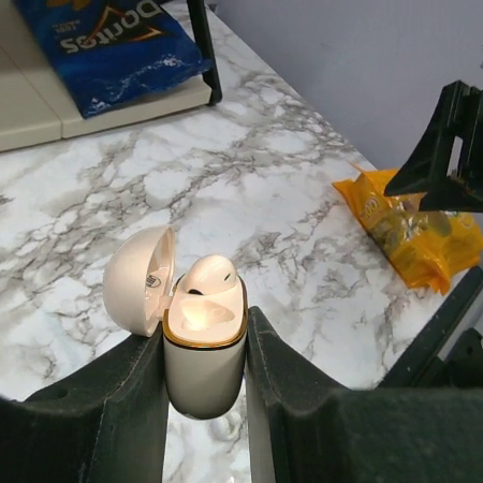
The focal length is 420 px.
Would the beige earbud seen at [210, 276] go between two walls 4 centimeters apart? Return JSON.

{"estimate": true}

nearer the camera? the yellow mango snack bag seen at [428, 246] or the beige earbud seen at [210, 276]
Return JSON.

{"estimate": "beige earbud"}

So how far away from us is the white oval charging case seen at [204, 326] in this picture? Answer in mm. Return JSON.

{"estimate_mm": 112}

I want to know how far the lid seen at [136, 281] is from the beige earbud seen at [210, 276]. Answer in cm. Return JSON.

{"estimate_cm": 2.9}

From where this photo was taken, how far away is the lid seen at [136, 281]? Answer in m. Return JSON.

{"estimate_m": 0.105}

